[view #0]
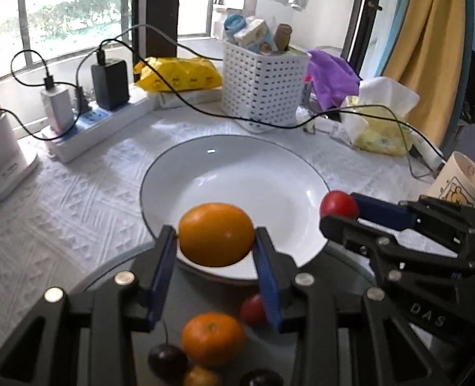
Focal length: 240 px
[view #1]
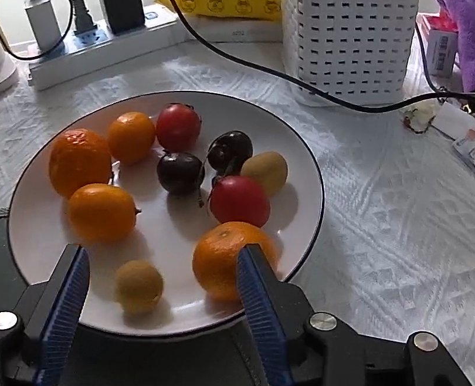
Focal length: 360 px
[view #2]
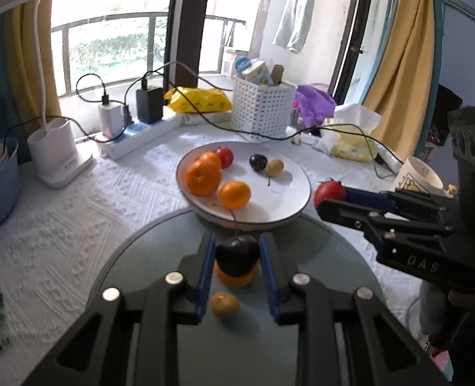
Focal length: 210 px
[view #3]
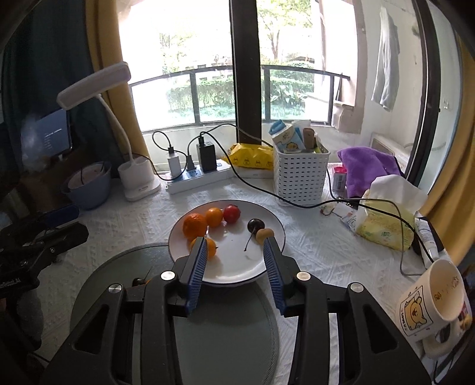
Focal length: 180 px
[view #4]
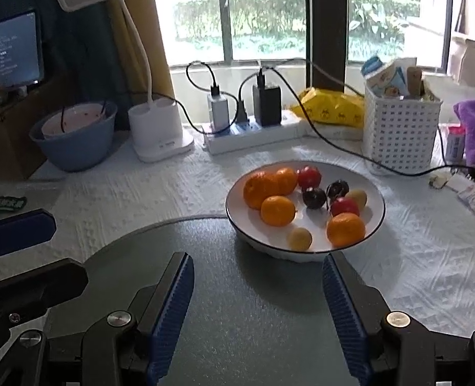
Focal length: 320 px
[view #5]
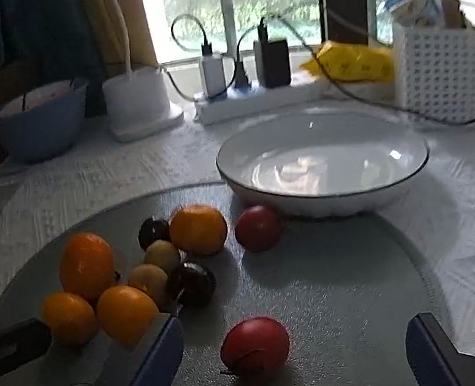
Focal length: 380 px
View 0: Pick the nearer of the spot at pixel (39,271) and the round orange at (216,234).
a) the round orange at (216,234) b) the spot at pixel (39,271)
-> a
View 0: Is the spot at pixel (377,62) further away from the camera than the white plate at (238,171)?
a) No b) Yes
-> b
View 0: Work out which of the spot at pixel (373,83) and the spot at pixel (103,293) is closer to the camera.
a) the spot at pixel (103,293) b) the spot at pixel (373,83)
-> a
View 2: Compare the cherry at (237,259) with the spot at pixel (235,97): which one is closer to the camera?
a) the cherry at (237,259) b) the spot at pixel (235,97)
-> a
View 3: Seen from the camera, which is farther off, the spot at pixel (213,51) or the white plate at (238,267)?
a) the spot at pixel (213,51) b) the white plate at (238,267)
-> a
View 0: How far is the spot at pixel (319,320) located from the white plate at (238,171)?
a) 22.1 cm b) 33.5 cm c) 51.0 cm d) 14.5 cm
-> a
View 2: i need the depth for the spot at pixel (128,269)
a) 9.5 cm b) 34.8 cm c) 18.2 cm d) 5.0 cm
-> c
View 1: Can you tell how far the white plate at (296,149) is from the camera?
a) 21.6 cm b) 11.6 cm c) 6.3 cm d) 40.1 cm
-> a
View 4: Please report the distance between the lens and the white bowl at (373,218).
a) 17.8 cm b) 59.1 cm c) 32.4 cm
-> c
